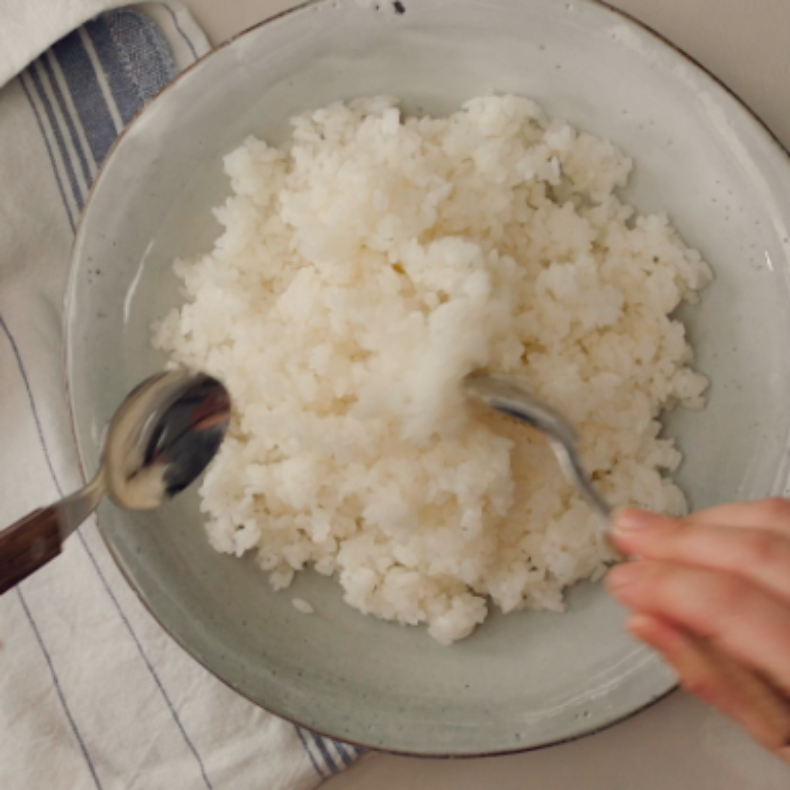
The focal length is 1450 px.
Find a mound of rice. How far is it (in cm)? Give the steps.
Position in the image: (402, 336)
Opposite edges: (389, 618), (474, 99)
Apparent size = √((474 − 389)² + (618 − 99)²) = 526 px
Actual size ≈ 17.7 cm
Distance from the camera = focal length × actual size ÷ apparent size = 1450 × 17.7 ÷ 526 = 48.8 cm
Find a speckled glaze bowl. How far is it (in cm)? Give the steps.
Position in the image: (439, 75)
Opposite edges: (280, 712), (616, 11)
Apparent size = √((616 − 280)² + (712 − 11)²) = 777 px
Actual size ≈ 26.8 cm
Distance from the camera = focal length × actual size ÷ apparent size = 1450 × 26.8 ÷ 777 = 50.0 cm
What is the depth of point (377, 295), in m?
0.471
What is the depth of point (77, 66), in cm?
53.9
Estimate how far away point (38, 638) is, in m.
0.530
